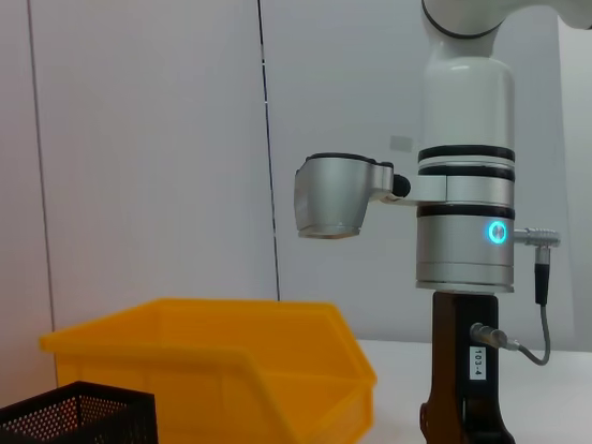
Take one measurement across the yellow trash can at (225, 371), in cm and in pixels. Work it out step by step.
Real size: about 23.9 cm
Opposite edges: (57, 371), (373, 371)
Size in the image = 373 - 57 = 316 px
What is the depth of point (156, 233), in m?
0.707
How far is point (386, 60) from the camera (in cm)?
87.5
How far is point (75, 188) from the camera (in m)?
0.608
